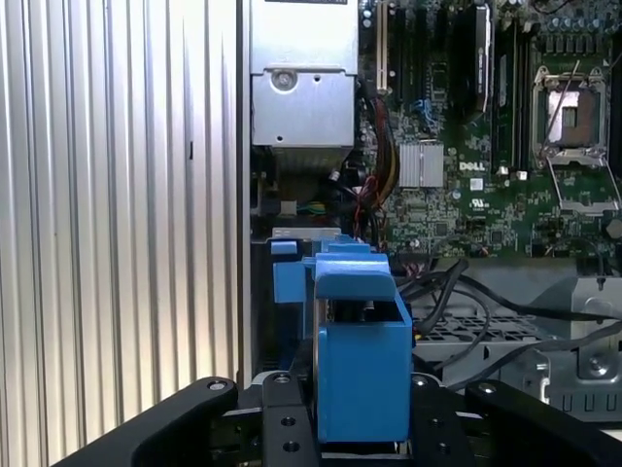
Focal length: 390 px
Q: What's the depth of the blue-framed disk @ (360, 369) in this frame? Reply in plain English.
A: About 9.9 centimeters.
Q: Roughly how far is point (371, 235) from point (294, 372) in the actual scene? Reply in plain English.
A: Estimated: 26.4 centimeters.
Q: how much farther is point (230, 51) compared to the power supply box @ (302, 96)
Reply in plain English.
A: 16.1 centimeters behind.
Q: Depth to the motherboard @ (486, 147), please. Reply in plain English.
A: Close to 38.8 centimeters.
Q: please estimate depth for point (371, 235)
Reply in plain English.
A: The camera is 37.3 centimeters from point (371, 235).
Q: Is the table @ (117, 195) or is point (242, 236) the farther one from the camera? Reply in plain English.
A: Farther: the table @ (117, 195)
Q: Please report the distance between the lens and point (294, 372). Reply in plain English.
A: The depth is 12.1 centimeters.
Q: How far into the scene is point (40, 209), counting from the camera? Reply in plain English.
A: 39.0 centimeters.
